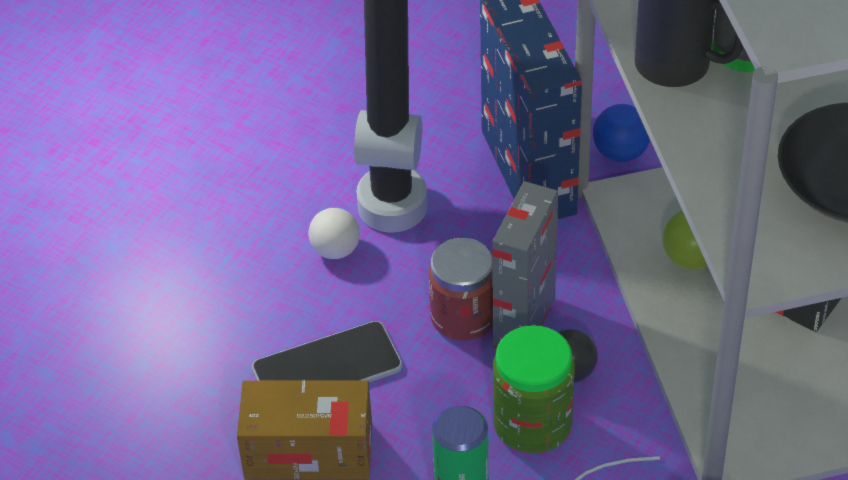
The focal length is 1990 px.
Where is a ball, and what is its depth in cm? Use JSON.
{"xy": [334, 233], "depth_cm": 217.1}
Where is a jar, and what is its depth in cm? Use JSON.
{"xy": [533, 389], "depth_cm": 194.7}
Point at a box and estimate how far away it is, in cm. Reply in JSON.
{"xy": [530, 100], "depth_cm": 208.5}
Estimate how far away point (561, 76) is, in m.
2.093
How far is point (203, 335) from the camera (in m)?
2.145
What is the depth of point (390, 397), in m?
2.082
